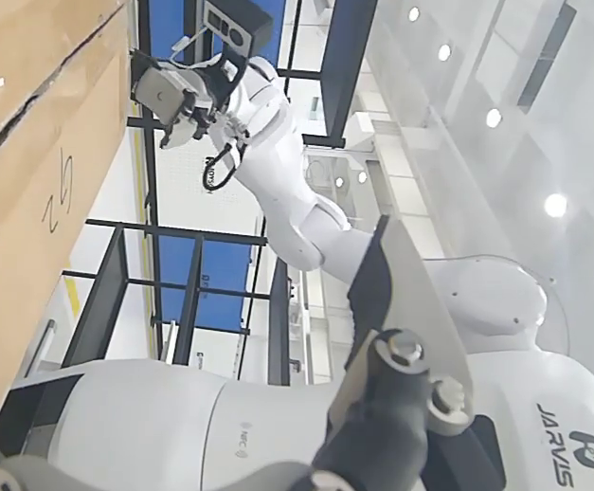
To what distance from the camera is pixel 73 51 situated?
0.207m

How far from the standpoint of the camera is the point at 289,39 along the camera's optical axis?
3127mm

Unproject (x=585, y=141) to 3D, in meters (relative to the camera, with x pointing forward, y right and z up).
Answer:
(4.486, 2.399, 0.891)

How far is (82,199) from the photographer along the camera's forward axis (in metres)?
0.262

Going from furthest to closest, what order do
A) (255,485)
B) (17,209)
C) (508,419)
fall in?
(508,419), (17,209), (255,485)

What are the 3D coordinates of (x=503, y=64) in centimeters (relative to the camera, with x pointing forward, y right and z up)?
(493.5, 198.5, 176.5)

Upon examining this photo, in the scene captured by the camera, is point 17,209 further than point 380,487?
Yes

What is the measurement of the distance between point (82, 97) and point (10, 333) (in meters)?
0.136

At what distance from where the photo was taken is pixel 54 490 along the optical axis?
0.055 meters

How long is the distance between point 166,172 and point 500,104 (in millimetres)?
3420

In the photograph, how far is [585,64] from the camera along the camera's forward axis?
4439 mm

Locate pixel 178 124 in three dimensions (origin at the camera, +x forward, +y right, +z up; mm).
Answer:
(426, -111, 117)

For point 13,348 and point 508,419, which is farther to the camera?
point 508,419

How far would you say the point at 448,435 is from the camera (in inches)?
3.46

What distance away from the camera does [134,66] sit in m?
0.418

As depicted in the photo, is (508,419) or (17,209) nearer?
(17,209)

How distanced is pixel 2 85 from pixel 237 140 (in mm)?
369

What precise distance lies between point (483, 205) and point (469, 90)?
1.231 m

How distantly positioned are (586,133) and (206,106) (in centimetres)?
480.7

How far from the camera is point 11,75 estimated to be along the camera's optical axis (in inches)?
5.76

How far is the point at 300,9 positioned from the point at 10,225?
3292 millimetres

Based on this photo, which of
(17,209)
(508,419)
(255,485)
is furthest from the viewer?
(508,419)

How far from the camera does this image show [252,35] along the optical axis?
1.286ft
